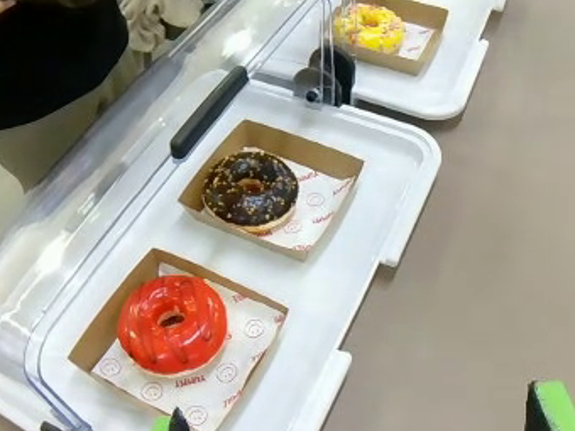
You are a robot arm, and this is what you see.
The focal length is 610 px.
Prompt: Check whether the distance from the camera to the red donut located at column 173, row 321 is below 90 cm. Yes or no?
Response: Yes.

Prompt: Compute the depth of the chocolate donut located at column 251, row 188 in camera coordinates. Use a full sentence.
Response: Measured from the camera, the chocolate donut located at column 251, row 188 is 59.3 cm away.

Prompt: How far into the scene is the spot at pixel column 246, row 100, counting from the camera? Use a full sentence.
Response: Relative to the camera, the spot at pixel column 246, row 100 sits at a depth of 70.2 cm.

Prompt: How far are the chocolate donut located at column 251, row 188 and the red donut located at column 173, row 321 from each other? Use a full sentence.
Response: The red donut located at column 173, row 321 lies at a distance from the chocolate donut located at column 251, row 188 of about 15.9 cm.

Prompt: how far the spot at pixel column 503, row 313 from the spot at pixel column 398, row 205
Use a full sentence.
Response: A string stretched from the spot at pixel column 503, row 313 to the spot at pixel column 398, row 205 would measure 15.0 cm.

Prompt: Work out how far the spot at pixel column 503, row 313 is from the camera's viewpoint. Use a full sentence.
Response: The spot at pixel column 503, row 313 sits 53.3 cm from the camera.

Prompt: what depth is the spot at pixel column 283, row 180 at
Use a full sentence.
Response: The spot at pixel column 283, row 180 sits 59.7 cm from the camera.

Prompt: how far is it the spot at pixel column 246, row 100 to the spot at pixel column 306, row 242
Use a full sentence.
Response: From the spot at pixel column 246, row 100 to the spot at pixel column 306, row 242 it is 21.4 cm.

